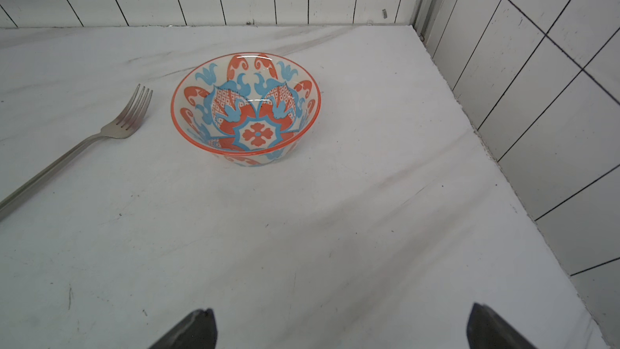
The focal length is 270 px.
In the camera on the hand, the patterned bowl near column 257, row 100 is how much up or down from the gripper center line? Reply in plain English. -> Roughly 1.0 inches up.
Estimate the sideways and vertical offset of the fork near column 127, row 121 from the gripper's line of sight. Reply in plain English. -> Shift 8.4 inches left and 0.5 inches up.
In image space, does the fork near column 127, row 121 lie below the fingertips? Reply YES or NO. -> NO.
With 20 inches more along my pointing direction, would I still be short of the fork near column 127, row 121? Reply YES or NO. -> NO.
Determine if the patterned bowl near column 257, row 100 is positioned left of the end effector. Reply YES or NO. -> YES.
